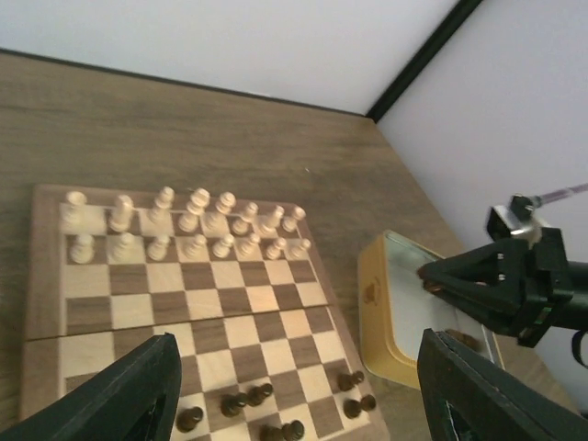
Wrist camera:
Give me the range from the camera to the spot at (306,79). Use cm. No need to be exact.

71

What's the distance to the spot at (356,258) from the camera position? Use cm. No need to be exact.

52

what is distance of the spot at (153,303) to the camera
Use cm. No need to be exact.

30

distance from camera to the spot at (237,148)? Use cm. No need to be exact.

53

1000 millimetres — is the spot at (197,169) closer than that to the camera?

Yep.

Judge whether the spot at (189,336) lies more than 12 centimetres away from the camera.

Yep.

